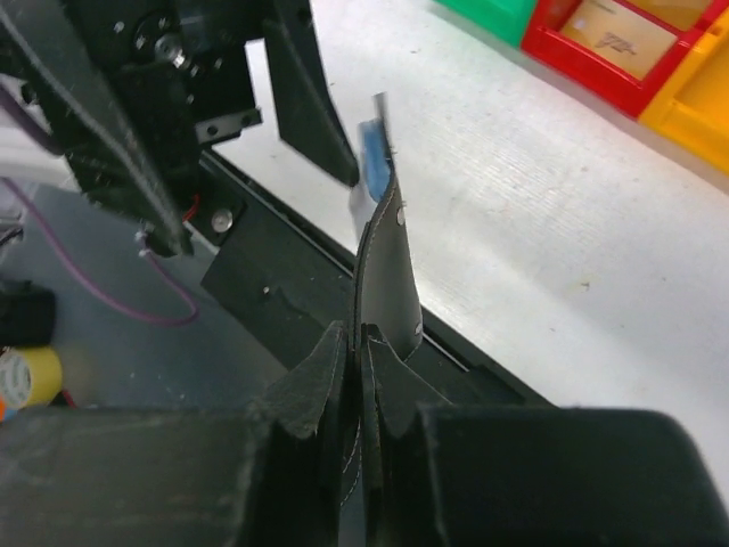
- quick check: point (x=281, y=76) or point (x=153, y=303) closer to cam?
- Point (x=281, y=76).
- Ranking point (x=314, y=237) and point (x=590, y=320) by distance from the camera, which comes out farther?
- Point (x=314, y=237).
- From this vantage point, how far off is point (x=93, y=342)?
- Approximately 653 mm.
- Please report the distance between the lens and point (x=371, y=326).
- Approximately 134 mm.
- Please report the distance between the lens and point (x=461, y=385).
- Approximately 450 mm.
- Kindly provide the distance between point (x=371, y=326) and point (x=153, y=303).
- Approximately 557 mm.
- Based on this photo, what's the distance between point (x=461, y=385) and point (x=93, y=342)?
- Approximately 534 mm.
